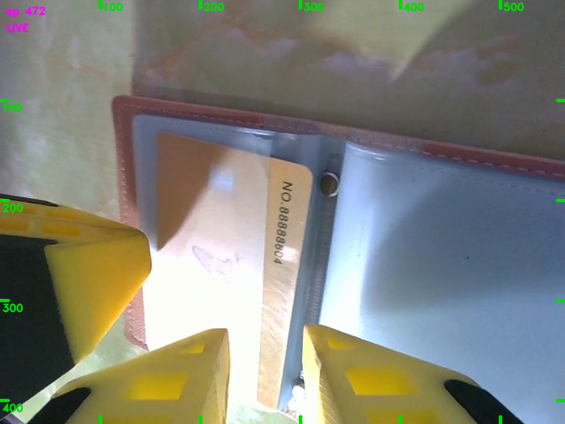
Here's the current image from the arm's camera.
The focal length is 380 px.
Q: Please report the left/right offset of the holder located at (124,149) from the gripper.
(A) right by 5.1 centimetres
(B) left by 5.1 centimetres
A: (B)
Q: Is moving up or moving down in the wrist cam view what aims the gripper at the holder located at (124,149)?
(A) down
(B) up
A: (B)
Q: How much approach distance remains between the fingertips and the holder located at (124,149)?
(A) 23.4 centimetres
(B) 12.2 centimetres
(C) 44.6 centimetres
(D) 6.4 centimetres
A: (D)
